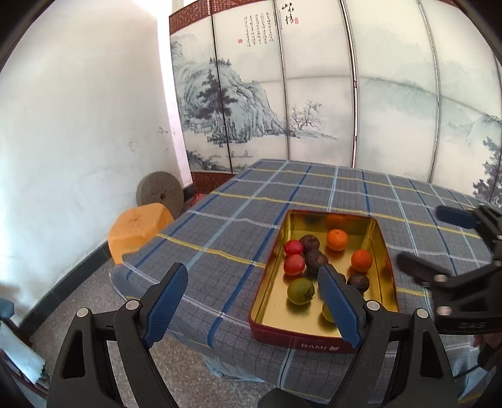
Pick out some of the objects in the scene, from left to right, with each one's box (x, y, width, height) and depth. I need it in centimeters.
- orange plastic stool: [108, 203, 66, 61]; 75.4 cm
- plaid tablecloth: [111, 160, 380, 242]; 37.2 cm
- round stone wheel: [136, 171, 48, 48]; 154.9 cm
- red and gold box: [248, 210, 150, 143]; 22.5 cm
- red tomato: [283, 254, 22, 22]; 27.4 cm
- red tomato: [284, 240, 20, 15]; 30.5 cm
- green fruit: [287, 278, 28, 27]; 22.7 cm
- green fruit: [322, 303, 13, 20]; 20.2 cm
- orange tangerine: [326, 229, 22, 22]; 30.5 cm
- orange tangerine: [351, 249, 22, 24]; 25.8 cm

